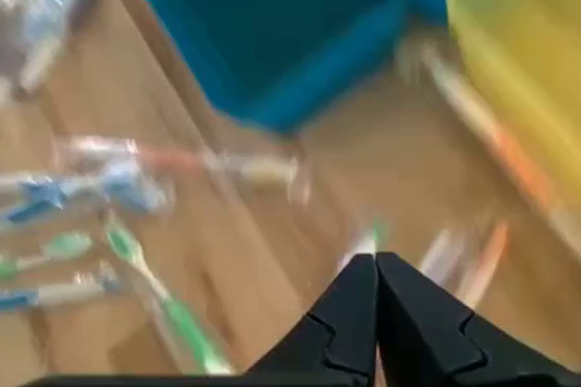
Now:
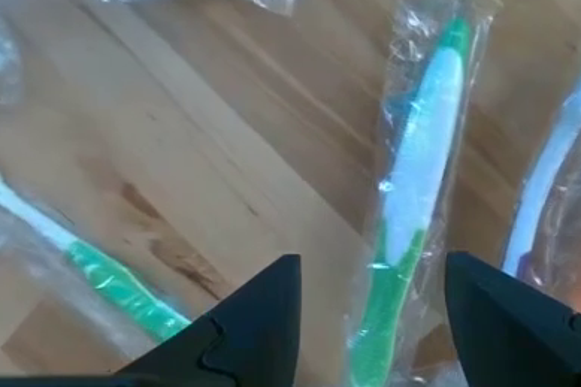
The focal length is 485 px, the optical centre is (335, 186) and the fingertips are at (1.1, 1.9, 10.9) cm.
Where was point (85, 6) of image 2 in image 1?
[214, 185]
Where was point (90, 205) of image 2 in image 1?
[183, 280]
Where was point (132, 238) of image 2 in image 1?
[199, 301]
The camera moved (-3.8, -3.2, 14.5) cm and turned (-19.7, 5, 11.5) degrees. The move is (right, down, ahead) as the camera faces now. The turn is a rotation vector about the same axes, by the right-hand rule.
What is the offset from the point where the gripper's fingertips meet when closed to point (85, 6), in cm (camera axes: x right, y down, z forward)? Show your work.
Match in image 1: (214, 185)
Lens distortion: small
With the camera's turn undone = (214, 185) rotated by (19.7, -5, -11.5) degrees = (145, 42)
Parallax in x = 145 - 85 = 60 px
Pixels from centre = 145 - 335 = -190 px
Depth = (focal length * move right - pixels from centre * move ahead) / parallax = (485 * (-3.8) - (-190) * 14.5) / 60 = (-1843 - (-2755)) / 60 = 912 / 60 = 15.2 cm
Right of the camera = (x - centre x) * depth / focal length = (85 - 335) * 15.2 / 485 = -7.8 cm
Down from the camera = (y - centre y) * depth / focal length = (6 - 186) * 15.2 / 485 = -5.6 cm
Offset = (right, down, depth) - fingertips = (-7.8, -5.6, 15.2) - (1.1, 1.9, 10.9) = (-8.9, -7.5, 4.3) cm
Would closing now pinch that exact spot? no
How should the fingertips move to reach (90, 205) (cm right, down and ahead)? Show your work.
Match in image 1: (183, 280)
Lens distortion: small
With the camera's turn undone = (183, 280) rotated by (19.7, -5, -11.5) degrees = (144, 146)
Parallax in y = 146 - 205 = -59 px
Pixels from centre = 146 - 186 = -40 px
Depth = (focal length * move down - pixels from centre * move ahead) / parallax = (485 * (-3.2) - (-40) * 14.5) / (-59) = (-1552 - (-580)) / (-59) = -972 / (-59) = 16.5 cm
Right of the camera = (x - centre x) * depth / focal length = (90 - 335) * 16.5 / 485 = -8.3 cm
Down from the camera = (y - centre y) * depth / focal length = (205 - 186) * 16.5 / 485 = 0.6 cm
Offset = (right, down, depth) - fingertips = (-8.3, 0.6, 16.5) - (1.1, 1.9, 10.9) = (-9.4, -1.3, 5.6) cm
Would closing now pinch that exact spot? no
